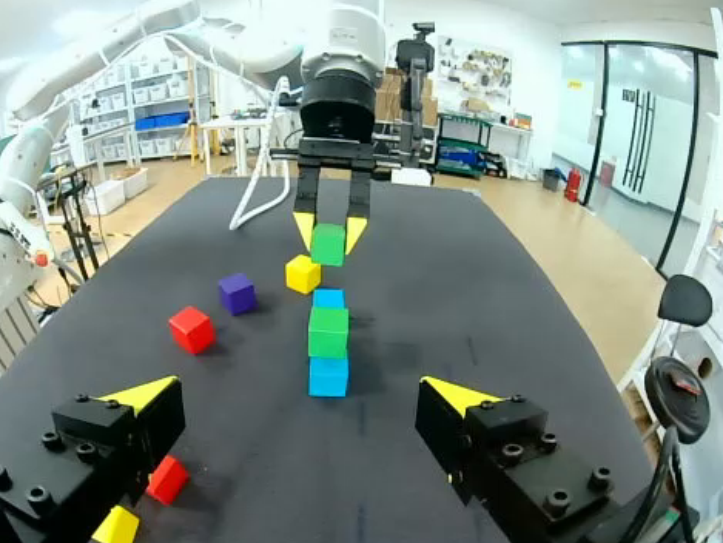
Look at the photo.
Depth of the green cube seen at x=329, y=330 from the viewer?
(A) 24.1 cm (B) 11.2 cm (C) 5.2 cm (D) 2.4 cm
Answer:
A
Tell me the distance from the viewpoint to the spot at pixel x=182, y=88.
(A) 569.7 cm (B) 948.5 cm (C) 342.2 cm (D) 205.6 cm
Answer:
C
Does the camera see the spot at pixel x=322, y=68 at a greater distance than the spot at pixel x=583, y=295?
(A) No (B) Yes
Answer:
A
